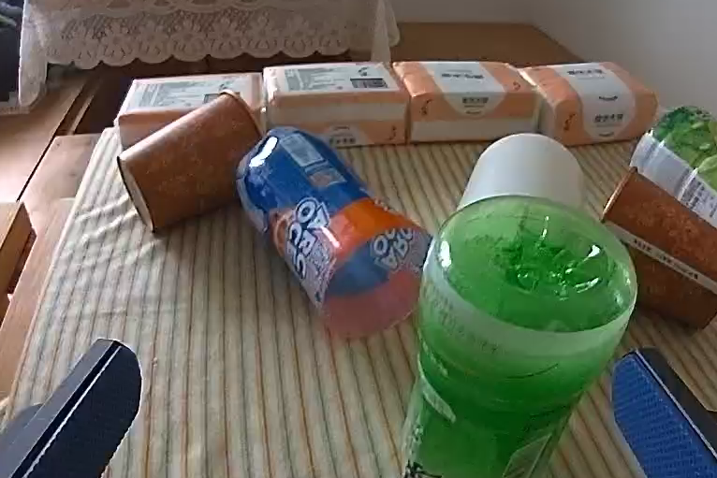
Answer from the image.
If a sonar at the camera pinged, whose echo would come back last, the blue-orange plastic cup located at (329, 236) or the green plastic cup located at (516, 353)? The blue-orange plastic cup.
In a frame centered on the green plastic cup located at (516, 353) with image x pointing right, is the x coordinate of the blue-orange plastic cup located at (329, 236) negative or positive? Negative.
Would taping a card over the right half of the image leave the green plastic cup located at (516, 353) mostly uncovered? No.
